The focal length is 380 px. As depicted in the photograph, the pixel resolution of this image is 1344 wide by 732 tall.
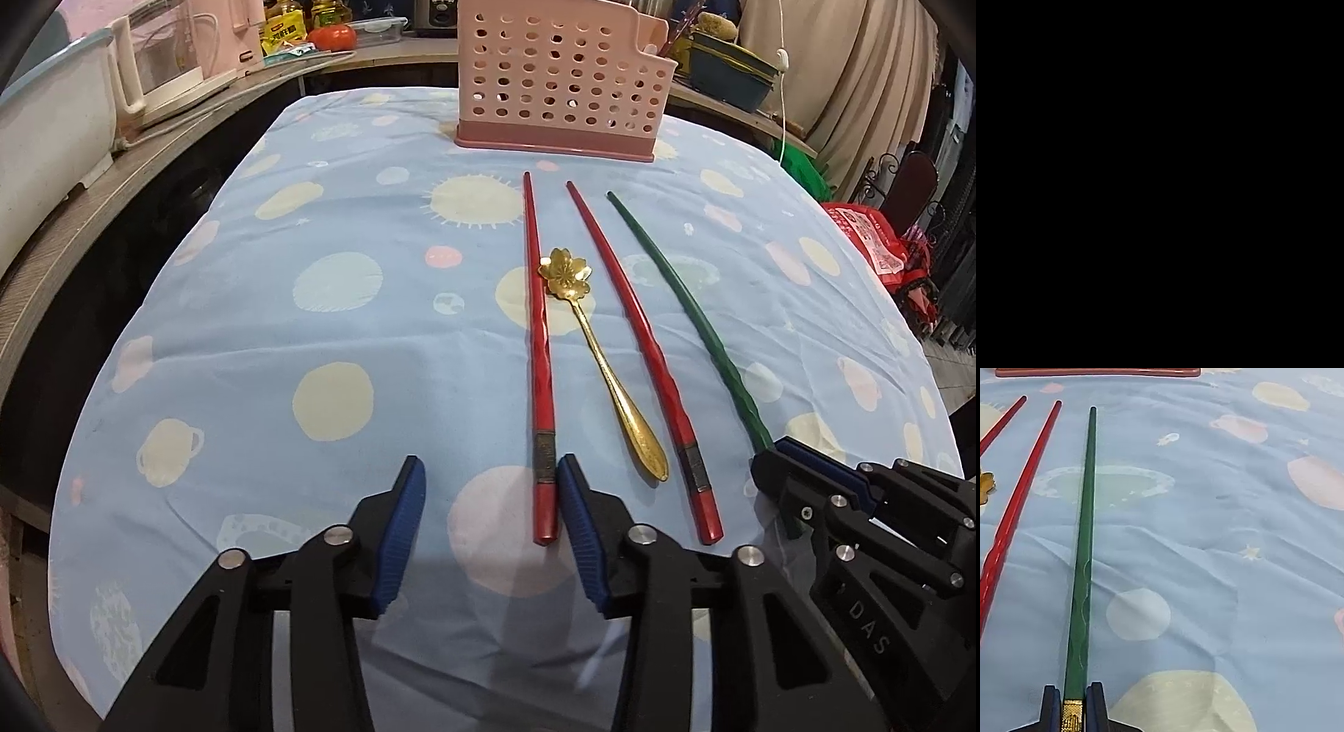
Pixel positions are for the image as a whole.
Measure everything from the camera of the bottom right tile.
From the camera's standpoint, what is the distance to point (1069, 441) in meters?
0.224

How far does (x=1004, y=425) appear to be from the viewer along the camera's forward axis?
0.238 metres

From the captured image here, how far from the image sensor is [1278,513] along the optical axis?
0.630ft

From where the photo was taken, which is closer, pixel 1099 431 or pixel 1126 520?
pixel 1126 520

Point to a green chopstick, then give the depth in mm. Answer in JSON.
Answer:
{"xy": [1083, 535], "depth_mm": 169}

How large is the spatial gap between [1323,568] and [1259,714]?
8.0cm

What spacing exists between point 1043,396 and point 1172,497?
0.153 meters

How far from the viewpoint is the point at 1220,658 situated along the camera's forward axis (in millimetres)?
135

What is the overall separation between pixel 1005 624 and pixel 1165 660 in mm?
63

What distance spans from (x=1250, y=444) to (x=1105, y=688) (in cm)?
17.8

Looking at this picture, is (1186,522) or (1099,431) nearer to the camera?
(1186,522)

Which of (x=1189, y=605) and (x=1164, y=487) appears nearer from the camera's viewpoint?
(x=1189, y=605)

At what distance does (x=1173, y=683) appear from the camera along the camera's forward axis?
12.6 cm

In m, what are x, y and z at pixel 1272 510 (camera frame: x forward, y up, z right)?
(0.193, 0.022, 0.058)

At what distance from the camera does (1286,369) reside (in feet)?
1.161

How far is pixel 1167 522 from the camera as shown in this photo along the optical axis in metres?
0.180

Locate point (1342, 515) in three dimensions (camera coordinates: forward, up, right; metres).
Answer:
(0.198, 0.022, 0.103)

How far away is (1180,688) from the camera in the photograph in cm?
12.5
